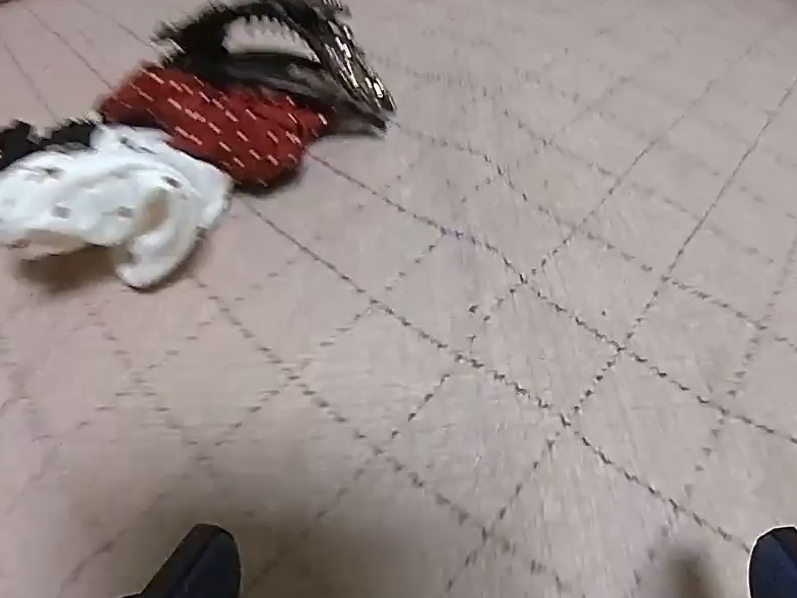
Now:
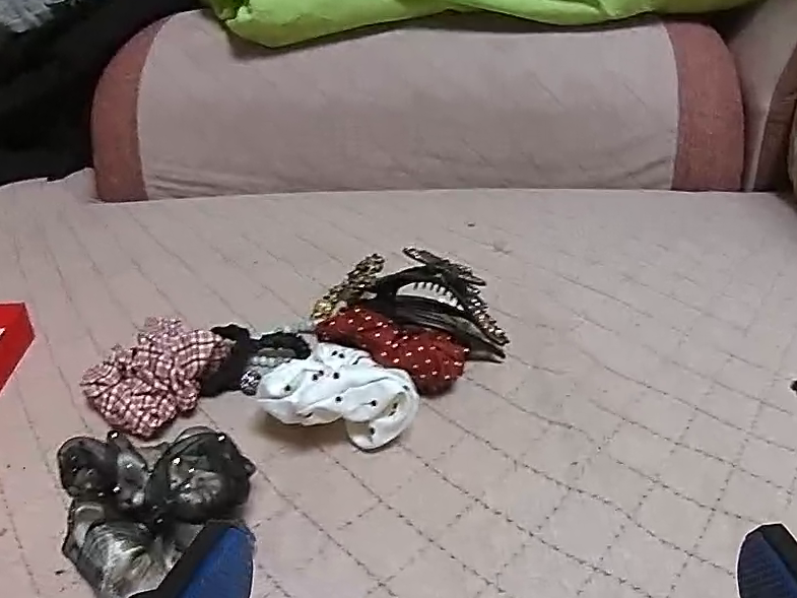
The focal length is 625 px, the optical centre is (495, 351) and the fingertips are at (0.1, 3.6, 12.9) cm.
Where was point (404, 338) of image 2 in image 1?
[214, 104]
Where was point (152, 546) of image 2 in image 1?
out of view
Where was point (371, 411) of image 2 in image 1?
[124, 226]
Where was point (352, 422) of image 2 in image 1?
[106, 247]
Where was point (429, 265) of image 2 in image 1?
out of view
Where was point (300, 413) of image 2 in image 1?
[11, 242]
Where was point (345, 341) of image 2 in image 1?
[136, 120]
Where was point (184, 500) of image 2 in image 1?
out of view
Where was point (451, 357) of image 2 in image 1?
[285, 130]
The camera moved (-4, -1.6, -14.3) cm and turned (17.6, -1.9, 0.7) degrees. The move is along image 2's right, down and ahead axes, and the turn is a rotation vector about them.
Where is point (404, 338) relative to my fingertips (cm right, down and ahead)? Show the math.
In image 1: (214, 104)
Lens distortion: too large to triangulate
Depth by eye ≈ 35.4 cm
Right of the camera = (x - centre x) × depth / focal length = (404 - 495) × 35.4 / 625 = -5.2 cm
Down from the camera = (y - centre y) × depth / focal length = (338 - 351) × 35.4 / 625 = -0.7 cm
Offset = (right, down, depth) - fingertips = (-5.2, -0.7, 35.4) - (0.1, 3.6, 12.9) = (-5.3, -4.3, 22.5) cm
Would closing now pinch that exact spot? no
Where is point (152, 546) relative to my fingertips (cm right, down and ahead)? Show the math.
In image 1: out of view, so can't triangulate
Depth by eye ≈ 21.9 cm
Right of the camera ≈ -14.0 cm
Down from the camera ≈ 8.0 cm
Offset = (right, down, depth) - fingertips = (-14.0, 8.0, 21.9) - (0.1, 3.6, 12.9) = (-14.1, 4.4, 9.0) cm
Would closing now pinch that exact spot? no
